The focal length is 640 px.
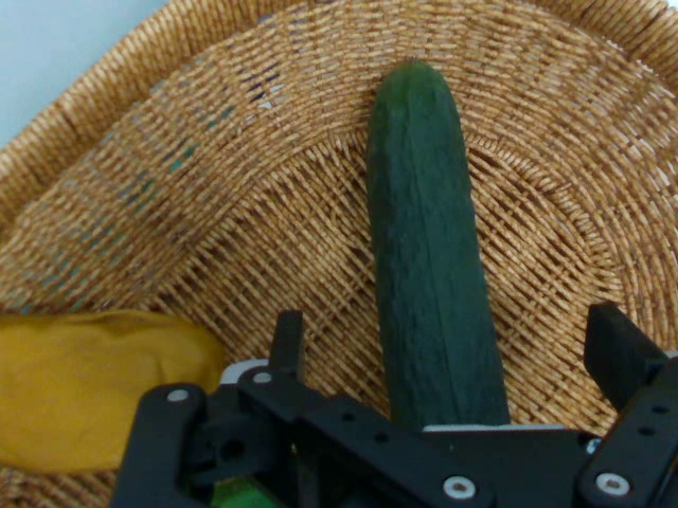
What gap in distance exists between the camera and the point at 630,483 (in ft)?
0.310

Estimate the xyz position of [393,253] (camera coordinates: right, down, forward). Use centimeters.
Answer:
(1.9, 0.0, 22.9)

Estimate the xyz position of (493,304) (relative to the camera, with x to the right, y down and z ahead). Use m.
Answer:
(0.063, 0.021, 0.262)

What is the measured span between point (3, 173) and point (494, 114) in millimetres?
189

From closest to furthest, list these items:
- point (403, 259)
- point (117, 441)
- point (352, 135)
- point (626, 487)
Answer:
point (626, 487) → point (117, 441) → point (403, 259) → point (352, 135)

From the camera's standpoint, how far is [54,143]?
212 mm

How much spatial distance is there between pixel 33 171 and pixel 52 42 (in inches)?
3.98

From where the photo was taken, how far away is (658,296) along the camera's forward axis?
0.837 feet

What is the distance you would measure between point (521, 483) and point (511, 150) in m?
0.195

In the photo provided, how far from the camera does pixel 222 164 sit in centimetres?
26.7

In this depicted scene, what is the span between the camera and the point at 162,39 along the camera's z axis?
0.718ft

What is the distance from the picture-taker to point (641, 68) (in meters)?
0.237

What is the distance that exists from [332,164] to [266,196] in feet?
0.104

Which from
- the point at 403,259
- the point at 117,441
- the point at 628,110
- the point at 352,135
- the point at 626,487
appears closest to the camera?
the point at 626,487

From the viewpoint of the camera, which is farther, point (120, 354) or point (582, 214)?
point (582, 214)

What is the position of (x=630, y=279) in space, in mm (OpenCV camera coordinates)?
(117, 11, 260)

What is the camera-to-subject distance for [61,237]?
0.240 metres

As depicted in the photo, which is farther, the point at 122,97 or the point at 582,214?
the point at 582,214

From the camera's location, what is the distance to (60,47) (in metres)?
0.284

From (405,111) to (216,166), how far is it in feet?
0.265

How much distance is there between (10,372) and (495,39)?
0.215 meters

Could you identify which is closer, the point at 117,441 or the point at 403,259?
the point at 117,441

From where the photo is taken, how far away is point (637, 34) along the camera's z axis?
230 mm
